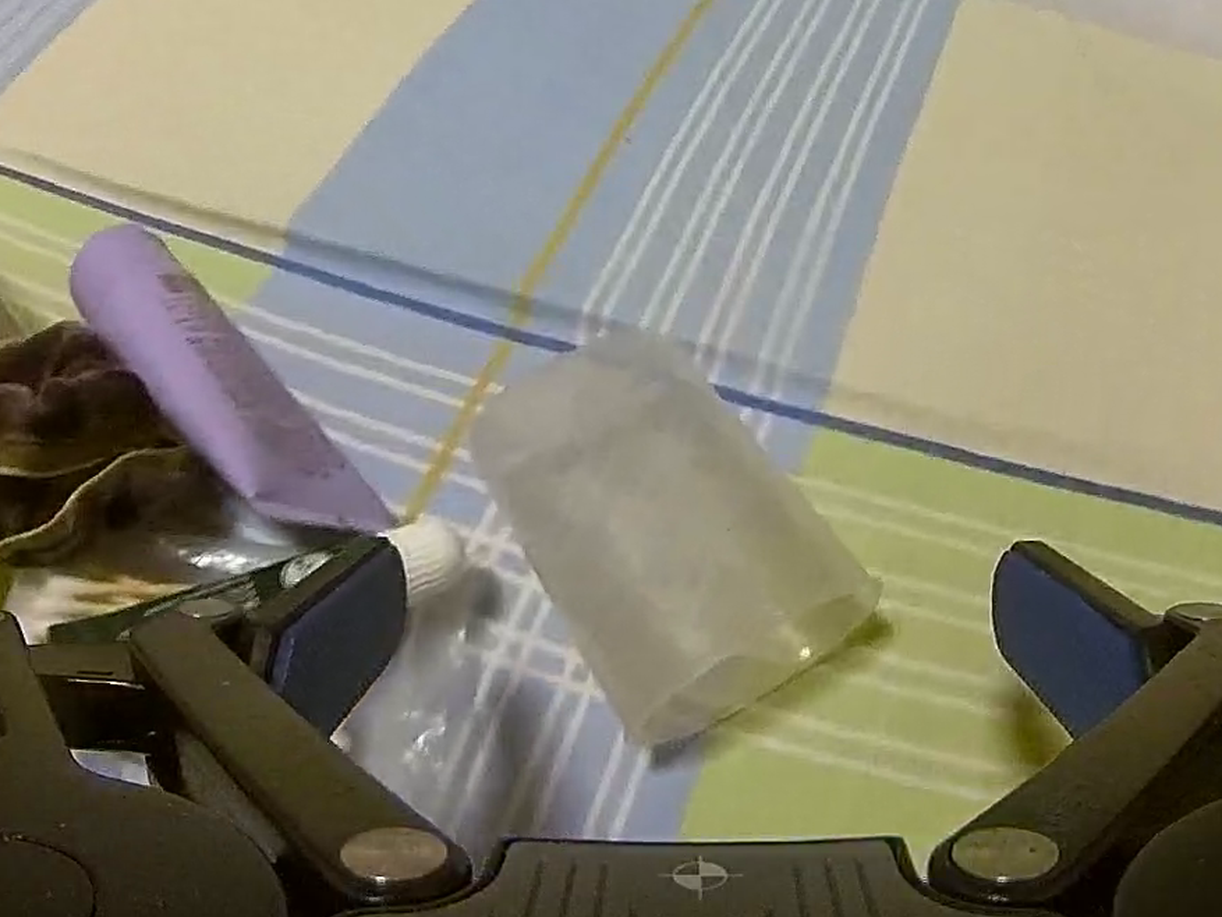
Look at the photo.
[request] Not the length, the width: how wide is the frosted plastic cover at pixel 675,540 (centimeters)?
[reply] 5.1 centimeters
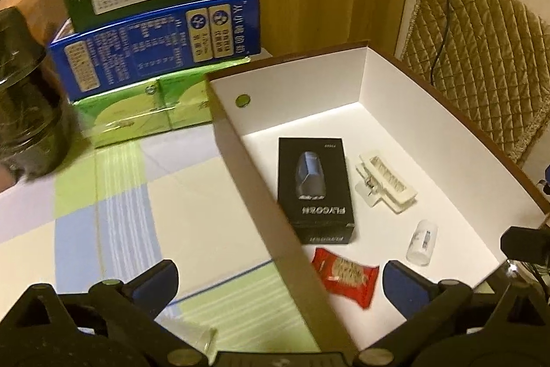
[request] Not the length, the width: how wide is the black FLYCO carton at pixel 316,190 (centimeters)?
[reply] 7.8 centimeters
